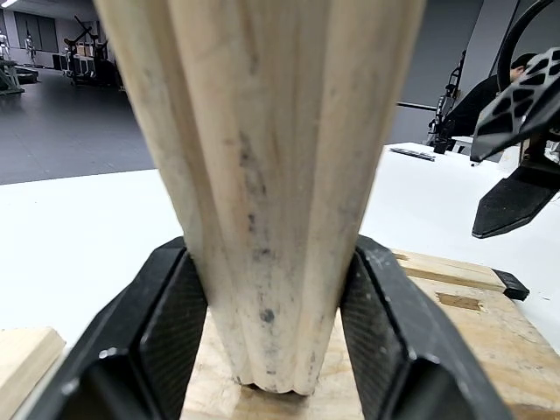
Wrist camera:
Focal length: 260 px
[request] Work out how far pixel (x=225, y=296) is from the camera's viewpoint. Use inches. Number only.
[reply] 3.0
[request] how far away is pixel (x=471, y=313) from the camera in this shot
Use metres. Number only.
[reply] 0.188
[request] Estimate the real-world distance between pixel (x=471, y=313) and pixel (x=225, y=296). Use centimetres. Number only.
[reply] 19.3
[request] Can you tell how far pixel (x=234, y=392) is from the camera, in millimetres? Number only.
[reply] 110
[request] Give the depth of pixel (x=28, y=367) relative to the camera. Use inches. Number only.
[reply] 4.8
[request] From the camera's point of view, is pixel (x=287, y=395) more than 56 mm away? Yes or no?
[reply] yes
